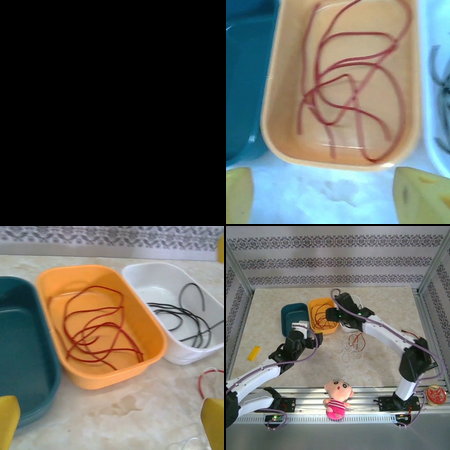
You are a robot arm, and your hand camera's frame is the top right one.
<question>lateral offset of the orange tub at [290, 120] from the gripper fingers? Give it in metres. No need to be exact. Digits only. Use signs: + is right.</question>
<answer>-0.04</answer>
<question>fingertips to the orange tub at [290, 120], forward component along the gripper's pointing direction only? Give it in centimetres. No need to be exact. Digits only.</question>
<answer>20</answer>
